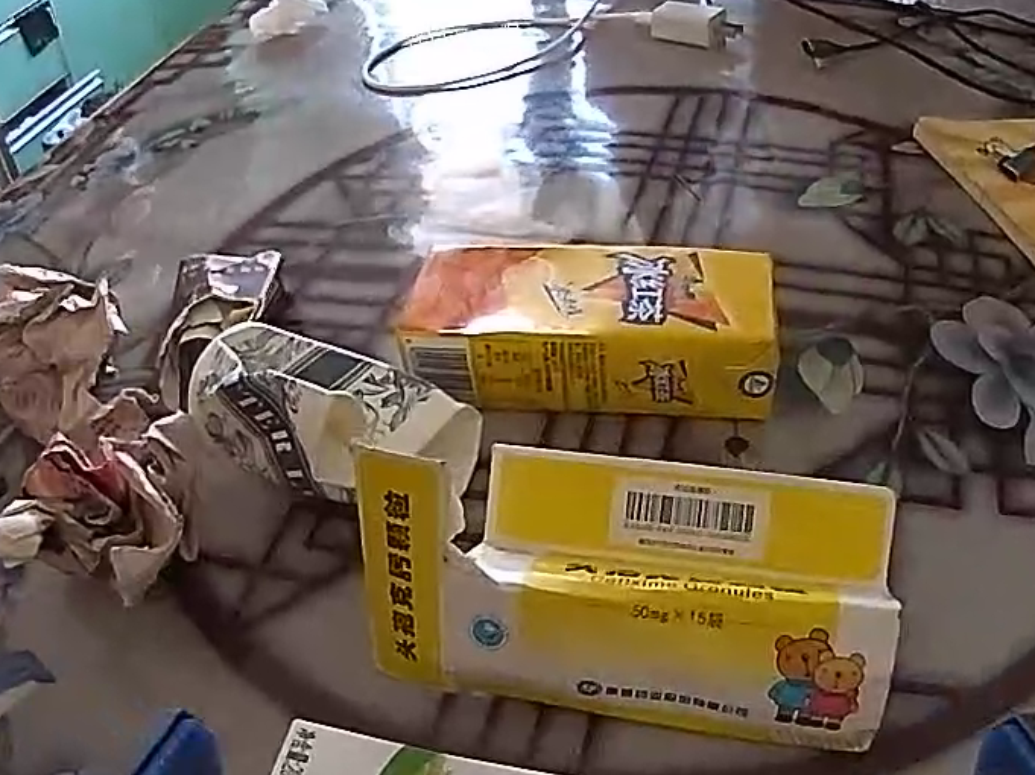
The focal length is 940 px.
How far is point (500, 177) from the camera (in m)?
0.47
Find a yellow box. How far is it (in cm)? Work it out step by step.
Pixel: (598, 328)
Endpoints: (394, 319), (777, 336)
Size in the image = sqrt((777 - 394)**2 + (336 - 319)**2) = 383 px
Real size ~ 13.4 cm
Distance = focal length * real size / size in the image = 940 * 13.4 / 383 = 32.9 cm
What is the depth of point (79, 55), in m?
2.01
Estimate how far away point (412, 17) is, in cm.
64.8
